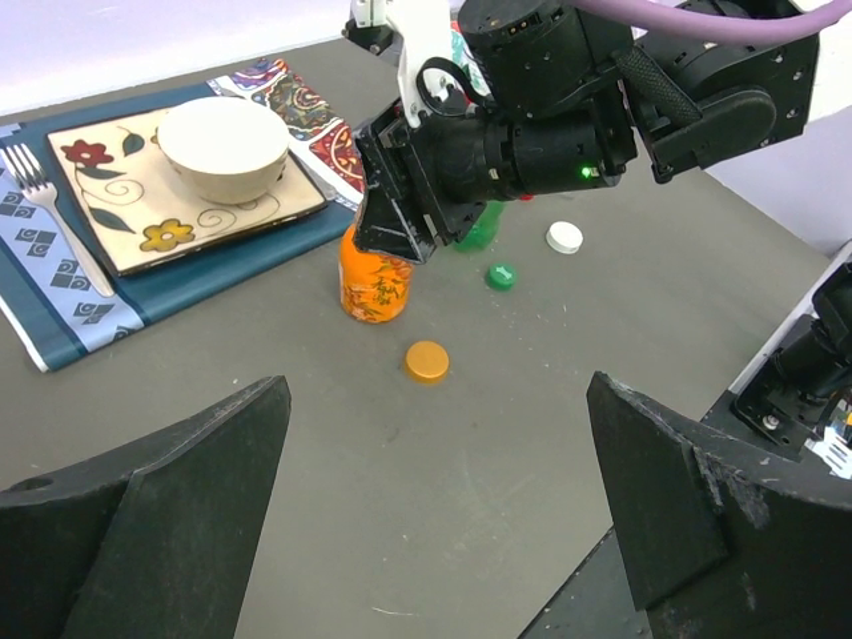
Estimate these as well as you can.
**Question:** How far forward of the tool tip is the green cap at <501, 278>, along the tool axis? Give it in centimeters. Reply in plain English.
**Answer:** The axial distance from the jaws to the green cap at <501, 278> is 29.7 centimeters.

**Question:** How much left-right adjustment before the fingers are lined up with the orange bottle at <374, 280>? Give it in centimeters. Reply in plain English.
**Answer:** The side-to-side move that centers the gripper on the orange bottle at <374, 280> is 5.2 centimeters to the left.

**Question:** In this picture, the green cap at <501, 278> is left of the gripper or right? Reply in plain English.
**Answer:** Relative to my fingers, the green cap at <501, 278> is on my right.

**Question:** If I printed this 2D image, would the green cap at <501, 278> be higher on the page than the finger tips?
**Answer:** Yes.

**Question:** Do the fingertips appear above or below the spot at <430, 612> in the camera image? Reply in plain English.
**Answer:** The fingertips appear above the spot at <430, 612> in the camera image.

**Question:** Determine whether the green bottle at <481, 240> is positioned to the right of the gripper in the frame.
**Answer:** Yes.

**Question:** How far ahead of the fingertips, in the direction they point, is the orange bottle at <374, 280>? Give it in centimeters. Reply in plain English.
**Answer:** Ignoring sideways offset, the orange bottle at <374, 280> is ahead of the fingertips along the approach axis by 22.4 centimeters.

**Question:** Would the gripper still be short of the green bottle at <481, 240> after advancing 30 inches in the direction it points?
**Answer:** No.

